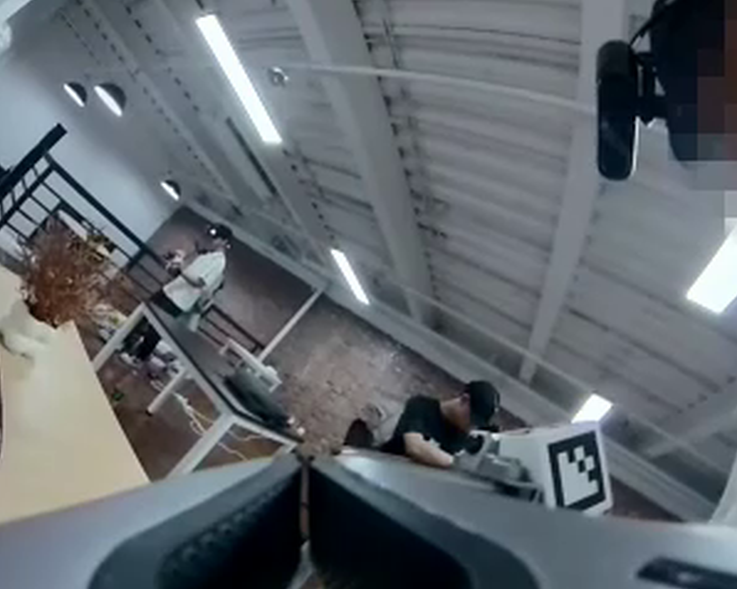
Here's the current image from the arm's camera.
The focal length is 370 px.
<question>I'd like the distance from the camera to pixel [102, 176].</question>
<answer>Pixel [102, 176] sits about 128.1 in away.</answer>
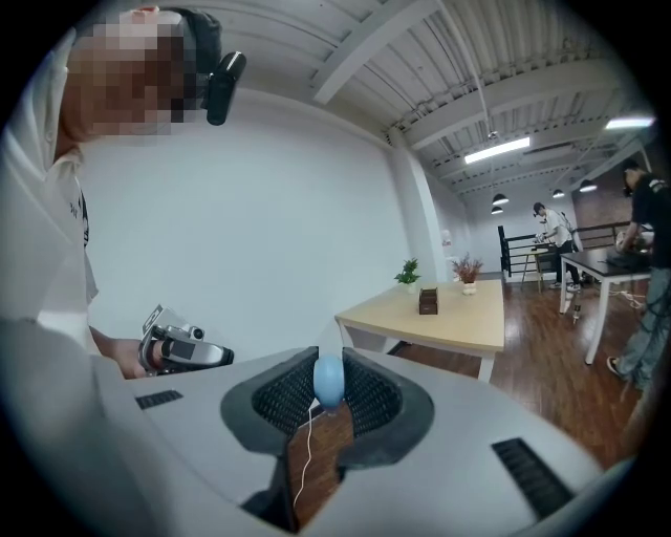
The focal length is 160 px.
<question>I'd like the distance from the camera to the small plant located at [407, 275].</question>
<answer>The small plant located at [407, 275] sits about 47.7 in away.</answer>
